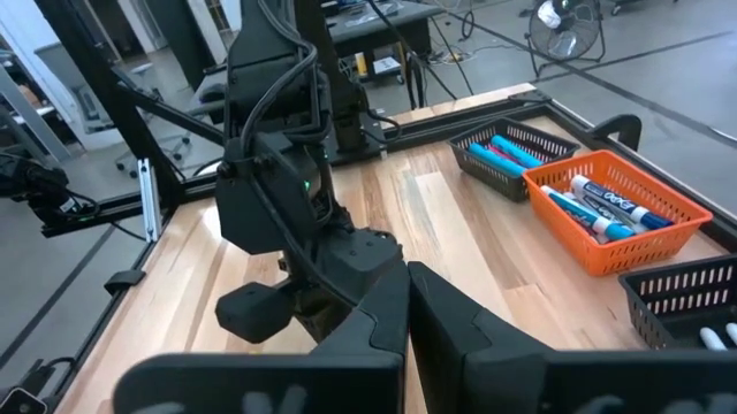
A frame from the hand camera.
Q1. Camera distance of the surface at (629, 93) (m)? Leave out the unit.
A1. 2.494

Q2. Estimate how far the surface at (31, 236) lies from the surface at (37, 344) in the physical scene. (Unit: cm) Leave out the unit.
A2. 136.3

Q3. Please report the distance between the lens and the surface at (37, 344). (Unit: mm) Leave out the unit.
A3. 1700

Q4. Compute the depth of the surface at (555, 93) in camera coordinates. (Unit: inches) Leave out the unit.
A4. 107.8

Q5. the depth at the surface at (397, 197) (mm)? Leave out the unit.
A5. 580

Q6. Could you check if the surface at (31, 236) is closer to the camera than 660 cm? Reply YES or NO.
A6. YES

